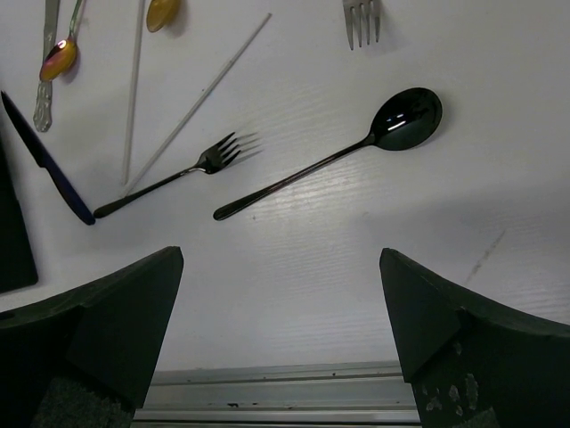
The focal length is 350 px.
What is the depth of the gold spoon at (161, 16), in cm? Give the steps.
Actual size ≈ 2.7 cm
Edge pixels: (147, 16), (175, 16)
Size in the image = 175 - 147 = 28 px
Distance = focal length · actual size / size in the image = 350 · 2.7 / 28 = 33.8 cm
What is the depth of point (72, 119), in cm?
38.7
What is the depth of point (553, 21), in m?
0.22
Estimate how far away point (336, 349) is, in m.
0.29
